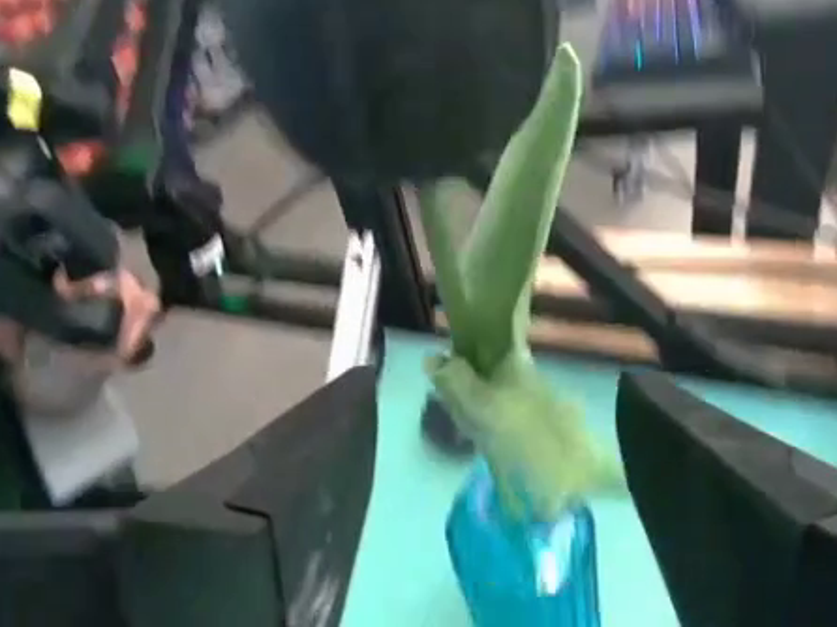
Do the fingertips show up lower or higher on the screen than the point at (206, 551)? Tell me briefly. The fingertips are higher in the picture.
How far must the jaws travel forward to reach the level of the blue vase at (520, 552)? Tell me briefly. Around 7.6 cm to go.
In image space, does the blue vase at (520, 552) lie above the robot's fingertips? No.
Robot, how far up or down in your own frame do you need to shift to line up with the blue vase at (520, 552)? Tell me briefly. A correction of 11.0 cm down.
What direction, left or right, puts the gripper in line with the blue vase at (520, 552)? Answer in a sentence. For the blue vase at (520, 552), it's right.
